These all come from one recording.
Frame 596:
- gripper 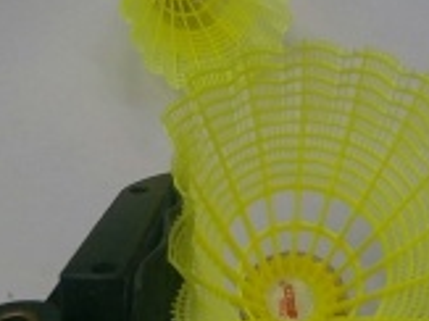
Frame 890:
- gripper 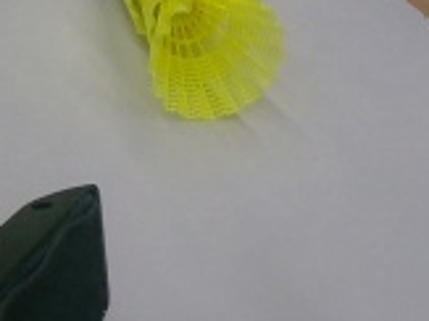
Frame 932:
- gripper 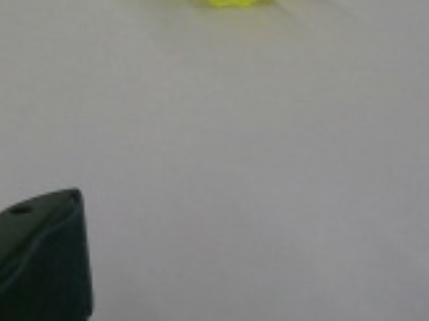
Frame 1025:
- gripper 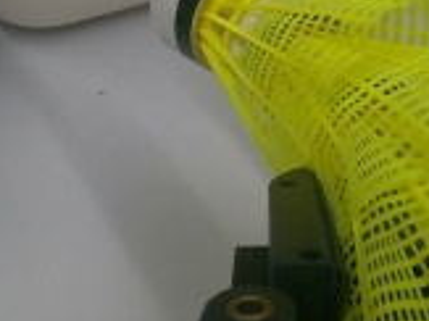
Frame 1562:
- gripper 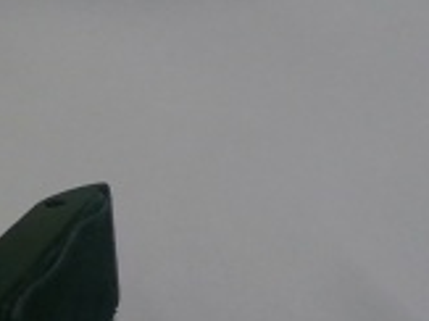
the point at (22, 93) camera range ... 24.7 centimetres
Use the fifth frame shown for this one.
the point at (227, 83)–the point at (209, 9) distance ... 7.3 centimetres
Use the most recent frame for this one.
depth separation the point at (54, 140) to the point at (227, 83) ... 4.4 centimetres
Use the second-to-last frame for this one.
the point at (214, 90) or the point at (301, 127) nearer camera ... the point at (301, 127)
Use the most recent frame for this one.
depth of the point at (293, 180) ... 22.2 centimetres
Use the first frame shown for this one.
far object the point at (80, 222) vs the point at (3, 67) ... the point at (3, 67)
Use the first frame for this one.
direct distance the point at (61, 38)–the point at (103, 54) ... 2.7 centimetres
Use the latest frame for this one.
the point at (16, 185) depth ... 20.6 centimetres
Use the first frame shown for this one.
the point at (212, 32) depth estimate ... 25.2 centimetres
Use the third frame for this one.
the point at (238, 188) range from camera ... 17.4 centimetres
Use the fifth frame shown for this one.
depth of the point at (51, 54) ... 27.2 centimetres
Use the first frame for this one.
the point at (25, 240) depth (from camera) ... 19.1 centimetres
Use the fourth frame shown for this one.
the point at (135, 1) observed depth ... 24.8 centimetres
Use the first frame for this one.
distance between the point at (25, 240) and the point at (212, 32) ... 11.8 centimetres
